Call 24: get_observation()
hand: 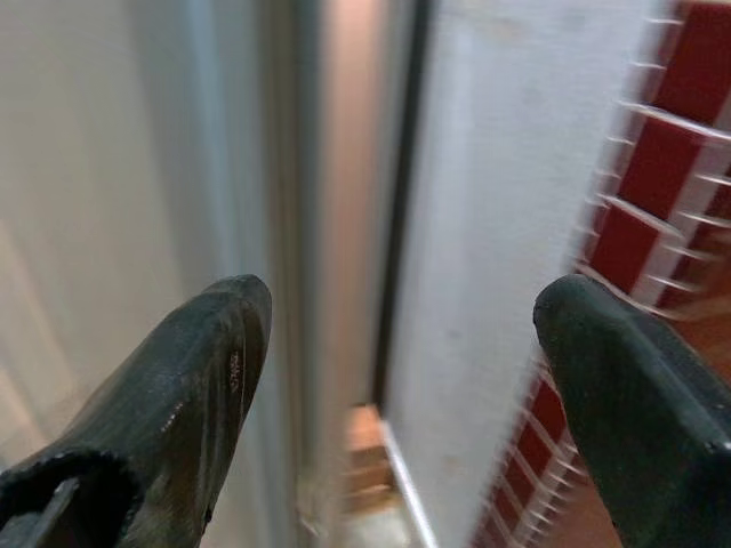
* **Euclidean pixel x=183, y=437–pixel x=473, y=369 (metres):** 0.521
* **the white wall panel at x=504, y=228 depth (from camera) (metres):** 0.455
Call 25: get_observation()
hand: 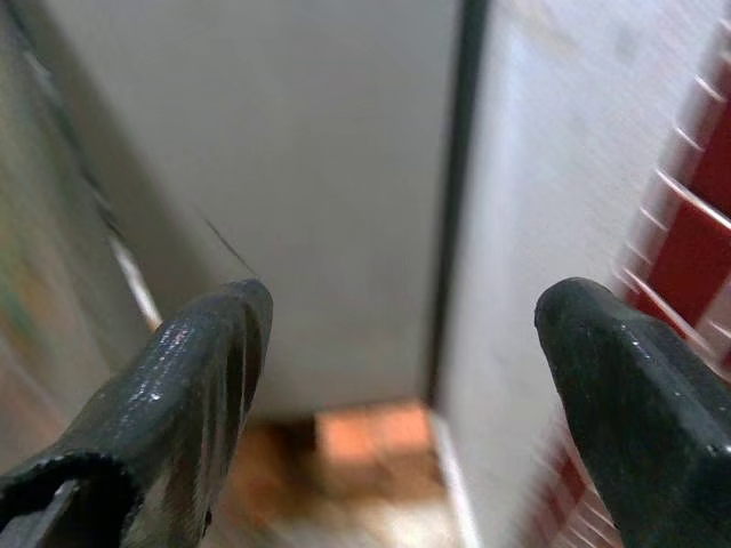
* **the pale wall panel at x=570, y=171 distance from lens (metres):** 0.352
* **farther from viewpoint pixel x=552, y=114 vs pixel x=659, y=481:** pixel x=552, y=114
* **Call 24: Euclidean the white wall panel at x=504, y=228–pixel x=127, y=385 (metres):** 0.432
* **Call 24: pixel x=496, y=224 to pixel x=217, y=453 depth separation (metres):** 0.395
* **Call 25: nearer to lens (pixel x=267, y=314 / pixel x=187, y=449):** pixel x=187, y=449
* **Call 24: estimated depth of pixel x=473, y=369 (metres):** 0.550
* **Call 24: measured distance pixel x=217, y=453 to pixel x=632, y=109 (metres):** 0.286
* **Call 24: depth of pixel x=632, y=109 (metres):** 0.263
